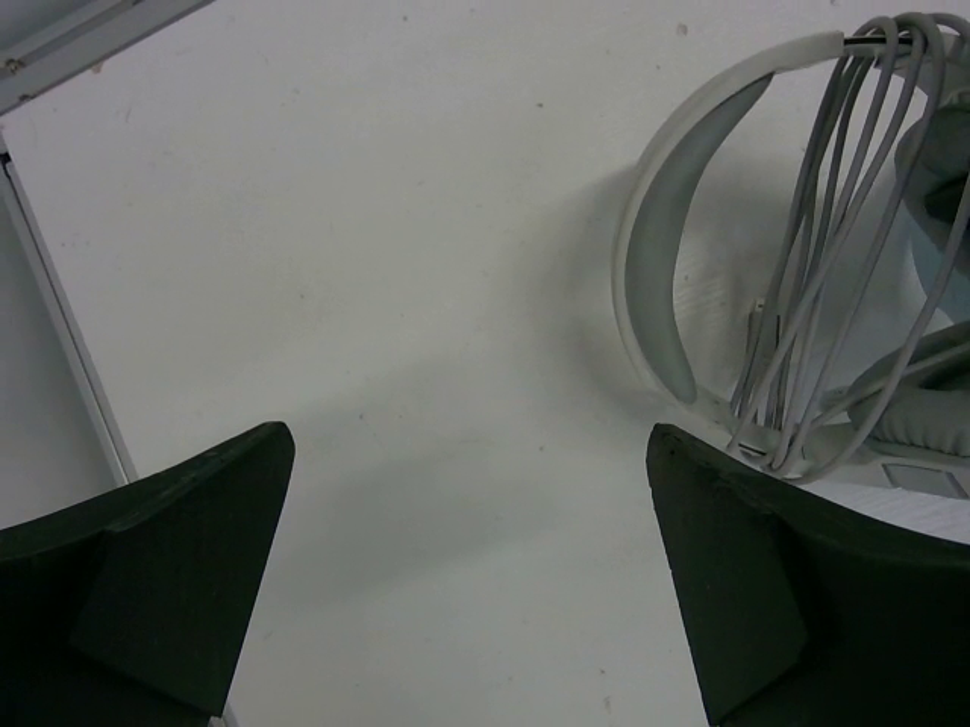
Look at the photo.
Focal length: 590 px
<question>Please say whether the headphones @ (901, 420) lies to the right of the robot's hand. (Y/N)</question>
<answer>Y</answer>
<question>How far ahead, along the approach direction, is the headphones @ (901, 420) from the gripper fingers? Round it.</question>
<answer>Approximately 5 centimetres.</answer>
